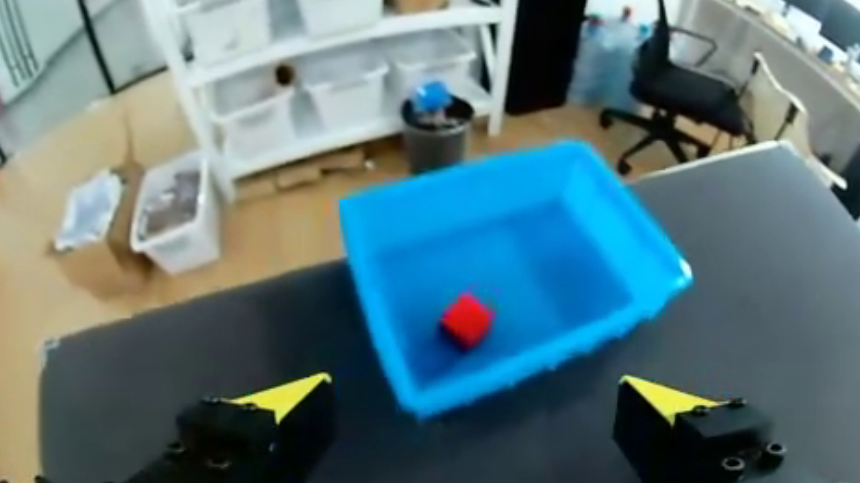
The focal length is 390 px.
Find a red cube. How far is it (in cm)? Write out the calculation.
Location: (467, 321)
Edge pixels: (451, 338), (484, 305)
Size in the image = √((484 - 451)² + (338 - 305)²) = 47 px
Physical size ≈ 3.4 cm
Depth = focal length × physical size / size in the image = 390 × 3.4 / 47 = 28.2 cm
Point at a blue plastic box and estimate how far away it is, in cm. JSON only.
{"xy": [534, 230], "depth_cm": 36.9}
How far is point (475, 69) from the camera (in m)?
1.58
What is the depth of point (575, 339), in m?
0.23
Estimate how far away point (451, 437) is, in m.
0.25
